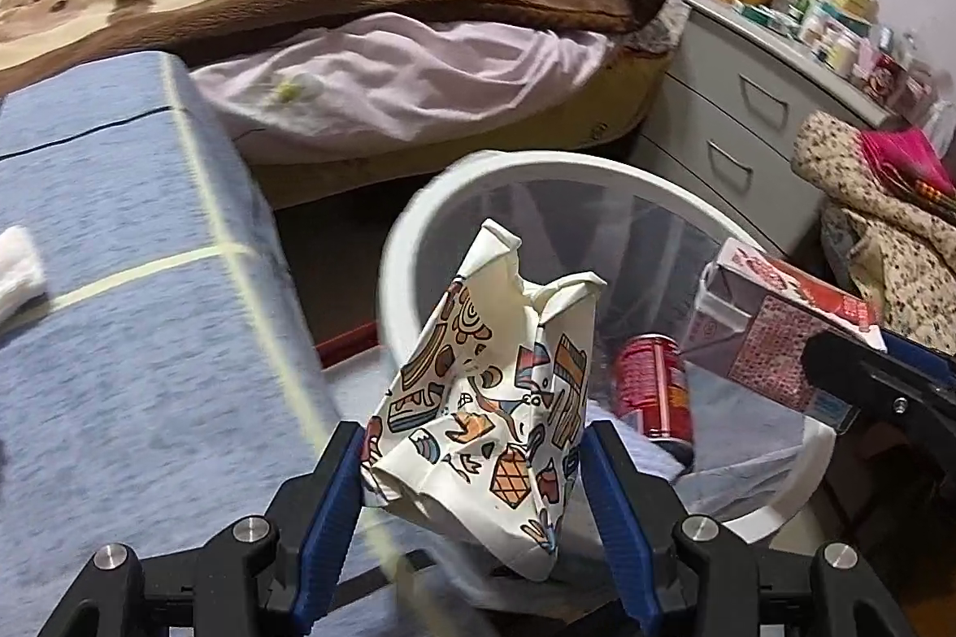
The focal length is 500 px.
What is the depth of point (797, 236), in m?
0.71
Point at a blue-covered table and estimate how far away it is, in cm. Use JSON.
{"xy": [103, 383], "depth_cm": 14.9}
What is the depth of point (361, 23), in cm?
54.2
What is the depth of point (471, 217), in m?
0.28
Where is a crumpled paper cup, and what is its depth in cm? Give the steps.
Position in the image: (487, 392)
Opposite edges: (412, 354), (580, 435)
Size in the image = √((580 − 412)² + (435 − 354)²) = 187 px
True size ≈ 4.4 cm
Depth = focal length × true size / size in the image = 500 × 4.4 / 187 = 11.8 cm
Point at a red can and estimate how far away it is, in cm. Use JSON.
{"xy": [652, 383], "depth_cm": 30.0}
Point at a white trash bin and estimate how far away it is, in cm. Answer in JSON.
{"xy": [402, 253], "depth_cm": 21.7}
